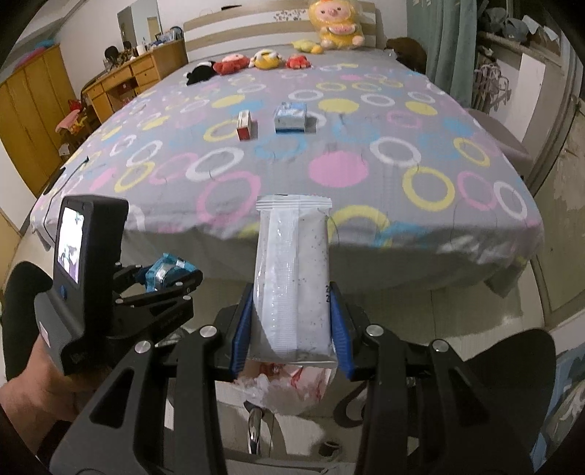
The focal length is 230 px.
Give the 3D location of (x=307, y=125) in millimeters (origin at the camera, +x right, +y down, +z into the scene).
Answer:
(33, -243, 458)

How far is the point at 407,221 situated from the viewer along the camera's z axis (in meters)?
0.287

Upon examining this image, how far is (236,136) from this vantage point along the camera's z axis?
454 millimetres

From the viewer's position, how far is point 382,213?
0.971 feet

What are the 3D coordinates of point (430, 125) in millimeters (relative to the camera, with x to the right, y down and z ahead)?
(355, -280, 450)

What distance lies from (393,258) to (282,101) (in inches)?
20.28

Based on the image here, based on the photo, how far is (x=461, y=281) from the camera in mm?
412

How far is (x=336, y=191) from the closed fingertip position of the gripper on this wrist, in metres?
0.226

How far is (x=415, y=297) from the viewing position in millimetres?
648

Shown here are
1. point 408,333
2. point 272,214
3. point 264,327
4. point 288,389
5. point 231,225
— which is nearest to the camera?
point 264,327

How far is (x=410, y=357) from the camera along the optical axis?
0.203 ft

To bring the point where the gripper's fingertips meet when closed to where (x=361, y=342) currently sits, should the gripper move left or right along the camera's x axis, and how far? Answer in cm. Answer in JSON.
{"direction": "right", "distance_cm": 2.3}

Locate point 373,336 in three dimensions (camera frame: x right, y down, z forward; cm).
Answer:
(2.8, 3.6, 7.0)

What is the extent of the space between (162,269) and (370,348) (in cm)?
20.6

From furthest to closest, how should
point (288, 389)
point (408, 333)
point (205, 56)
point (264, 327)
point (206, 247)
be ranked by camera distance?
point (205, 56)
point (408, 333)
point (288, 389)
point (206, 247)
point (264, 327)

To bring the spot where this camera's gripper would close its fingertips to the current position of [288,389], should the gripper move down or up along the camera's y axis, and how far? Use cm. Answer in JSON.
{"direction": "down", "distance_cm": 28.3}

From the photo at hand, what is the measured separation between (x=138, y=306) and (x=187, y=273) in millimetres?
78

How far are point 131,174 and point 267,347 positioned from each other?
0.532 m

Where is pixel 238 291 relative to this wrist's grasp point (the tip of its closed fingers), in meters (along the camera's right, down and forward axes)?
(-0.180, 0.151, 0.591)

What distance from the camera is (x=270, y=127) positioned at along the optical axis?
464 mm

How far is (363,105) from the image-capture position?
20.60 inches

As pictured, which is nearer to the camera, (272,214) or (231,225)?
(272,214)

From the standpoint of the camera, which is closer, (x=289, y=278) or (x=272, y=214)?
(x=289, y=278)

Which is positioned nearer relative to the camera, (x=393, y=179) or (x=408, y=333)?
(x=393, y=179)

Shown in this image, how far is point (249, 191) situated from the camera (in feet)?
1.098

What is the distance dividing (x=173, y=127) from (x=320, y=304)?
2.216 feet

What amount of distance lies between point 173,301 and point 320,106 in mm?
566
